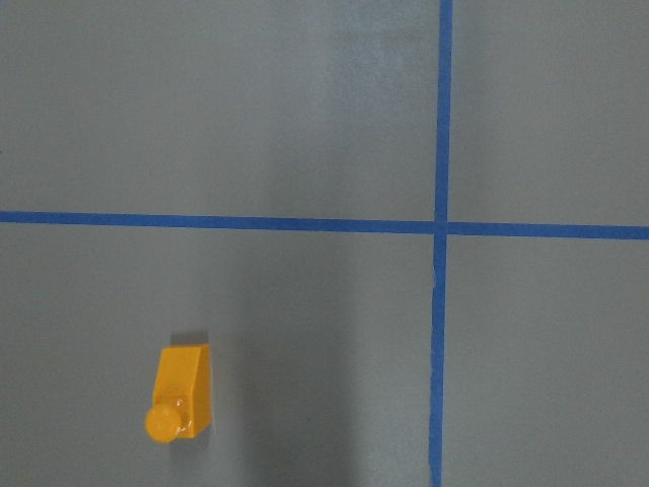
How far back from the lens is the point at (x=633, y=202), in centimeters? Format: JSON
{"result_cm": 35.1}
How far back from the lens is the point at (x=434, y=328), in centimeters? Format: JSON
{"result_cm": 36.0}
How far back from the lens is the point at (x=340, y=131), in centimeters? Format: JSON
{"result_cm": 37.7}
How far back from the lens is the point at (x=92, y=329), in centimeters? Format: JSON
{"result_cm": 38.8}
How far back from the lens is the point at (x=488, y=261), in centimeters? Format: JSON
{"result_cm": 35.9}
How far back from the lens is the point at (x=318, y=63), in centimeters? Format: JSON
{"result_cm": 38.3}
